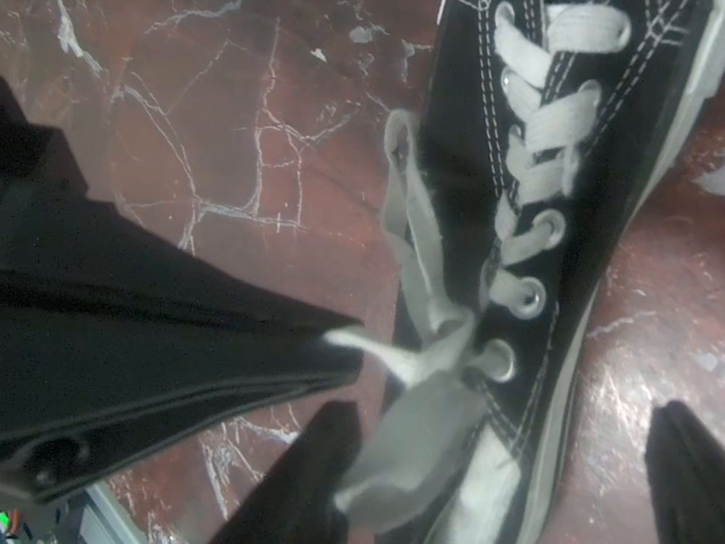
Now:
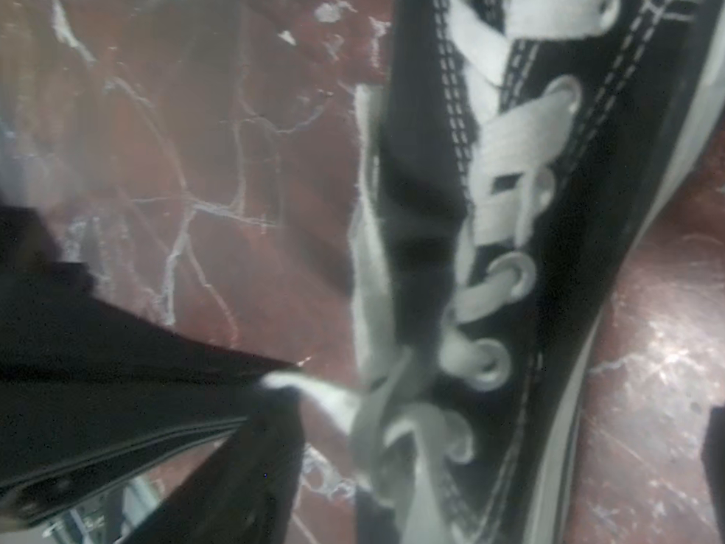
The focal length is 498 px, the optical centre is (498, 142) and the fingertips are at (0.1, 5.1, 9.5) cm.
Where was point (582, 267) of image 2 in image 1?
[596, 230]
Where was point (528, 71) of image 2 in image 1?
[566, 74]
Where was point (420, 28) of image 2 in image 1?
[465, 45]
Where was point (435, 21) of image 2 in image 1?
[478, 40]
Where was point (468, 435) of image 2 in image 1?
[511, 357]
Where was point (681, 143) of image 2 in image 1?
[670, 135]
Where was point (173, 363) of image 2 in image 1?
[219, 304]
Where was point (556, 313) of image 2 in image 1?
[573, 269]
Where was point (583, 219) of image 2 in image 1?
[598, 190]
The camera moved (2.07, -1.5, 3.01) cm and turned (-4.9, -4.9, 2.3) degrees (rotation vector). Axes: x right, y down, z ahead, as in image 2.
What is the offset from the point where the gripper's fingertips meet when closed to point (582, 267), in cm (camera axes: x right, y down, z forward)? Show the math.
In image 1: (596, 230)
Lens distortion: small
With the camera's turn undone = (596, 230) rotated by (4.9, 4.9, -2.3) degrees = (642, 183)
Disparity in y = 183 - 267 = -84 px
Pixels from centre = 183 - 142 = 41 px
Depth = (focal length * move down - pixels from centre * move ahead) / disparity = (498 * (-1.5) - 41 * 3.01) / (-84) = (-747 - 123.41) / (-84) = -870.41 / (-84) = 10.4 cm
Right of the camera: about 1.7 cm
Down from the camera: about 2.4 cm
From the fingertips = (right, down, depth) - fingertips = (1.7, 2.4, 10.4) - (0.1, 5.1, 9.5) = (1.6, -2.7, 0.9) cm
Between the fingers? no
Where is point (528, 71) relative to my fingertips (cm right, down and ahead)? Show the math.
In image 1: (566, 74)
Lens distortion: small
With the camera's turn undone = (566, 74) rotated by (4.9, 4.9, -2.3) degrees = (608, 25)
Disparity in x = 608 - 528 = 80 px
Pixels from centre = 608 - 498 = 110 px
Depth = (focal length * move right - pixels from centre * move ahead) / disparity = (498 * 2.07 - 110 * 3.01) / 80 = (1030.86 - 331.1) / 80 = 699.76 / 80 = 8.7 cm
Right of the camera = (x - centre x) * depth / focal length = (528 - 498) * 8.7 / 498 = 0.5 cm
Down from the camera = (y - centre y) * depth / focal length = (71 - 142) * 8.7 / 498 = -1.2 cm
From the fingertips = (right, down, depth) - fingertips = (0.5, -1.2, 8.7) - (0.1, 5.1, 9.5) = (0.4, -6.3, -0.8) cm
Between the fingers? no
